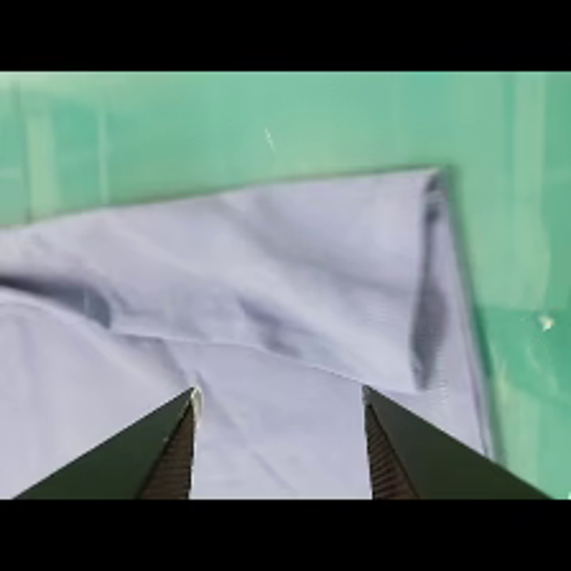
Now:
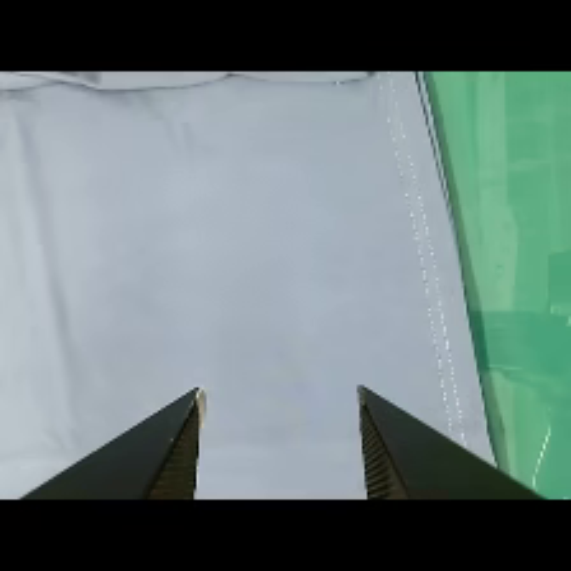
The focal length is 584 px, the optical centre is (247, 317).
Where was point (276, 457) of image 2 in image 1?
out of view
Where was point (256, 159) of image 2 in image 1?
[290, 431]
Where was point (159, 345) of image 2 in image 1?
out of view
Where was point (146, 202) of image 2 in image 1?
hidden
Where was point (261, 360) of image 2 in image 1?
out of view
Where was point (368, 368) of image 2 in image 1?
out of view
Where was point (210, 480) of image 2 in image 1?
out of view
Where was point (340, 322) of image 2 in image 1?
out of view
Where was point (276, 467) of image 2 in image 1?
out of view
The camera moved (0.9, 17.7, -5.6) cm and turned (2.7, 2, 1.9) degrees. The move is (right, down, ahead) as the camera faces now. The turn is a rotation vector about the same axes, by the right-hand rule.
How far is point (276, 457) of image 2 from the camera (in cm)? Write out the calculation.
Match in image 1: out of view, so can't triangulate
Depth ≈ 38.0 cm
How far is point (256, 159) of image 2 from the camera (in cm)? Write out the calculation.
Match in image 1: (290, 431)
Lens distortion: small
Without the rotation = (290, 431) rotated by (-2.7, -2, -1.9) degrees = (274, 458)
Shift in y = 458 - 159 = 299 px
Pixels from centre = 458 - 317 = 141 px
Depth = (focal length * move down - pixels from centre * move ahead) / shift = (584 * 17.7 - 141 * (-5.6)) / 299 = (10336.8 - (-789.6)) / 299 = 11126.4 / 299 = 37.2 cm
